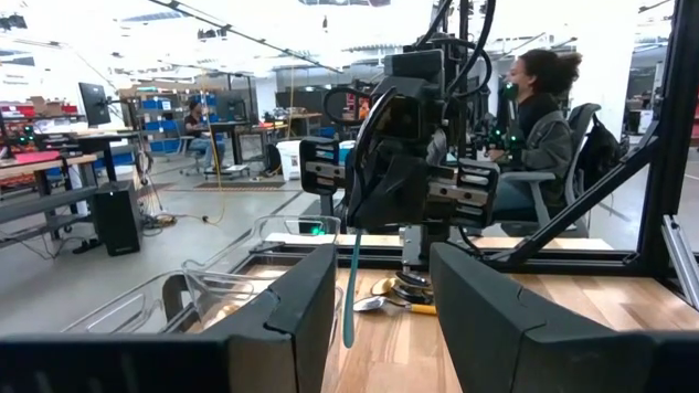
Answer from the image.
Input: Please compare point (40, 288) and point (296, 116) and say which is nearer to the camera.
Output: Point (40, 288).
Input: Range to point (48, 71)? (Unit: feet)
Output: Approximately 14.7 feet.
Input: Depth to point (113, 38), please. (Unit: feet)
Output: Approximately 15.3 feet.
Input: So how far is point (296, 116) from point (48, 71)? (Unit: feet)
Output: Approximately 10.2 feet.
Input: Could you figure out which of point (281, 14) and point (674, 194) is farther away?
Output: Point (281, 14).
